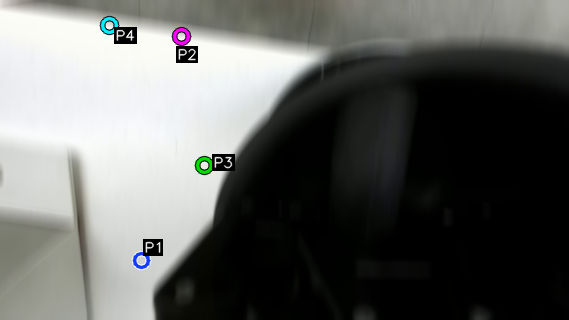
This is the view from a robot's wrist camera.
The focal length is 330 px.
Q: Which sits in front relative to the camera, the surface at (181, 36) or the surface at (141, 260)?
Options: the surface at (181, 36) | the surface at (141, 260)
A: the surface at (181, 36)
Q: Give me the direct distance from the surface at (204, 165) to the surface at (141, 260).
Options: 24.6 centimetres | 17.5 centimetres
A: 17.5 centimetres
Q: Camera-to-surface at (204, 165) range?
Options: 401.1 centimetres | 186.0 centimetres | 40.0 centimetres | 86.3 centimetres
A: 40.0 centimetres
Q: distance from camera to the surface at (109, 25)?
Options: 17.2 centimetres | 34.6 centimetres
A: 34.6 centimetres
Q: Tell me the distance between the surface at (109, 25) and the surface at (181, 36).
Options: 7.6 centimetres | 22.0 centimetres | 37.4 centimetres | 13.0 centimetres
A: 7.6 centimetres
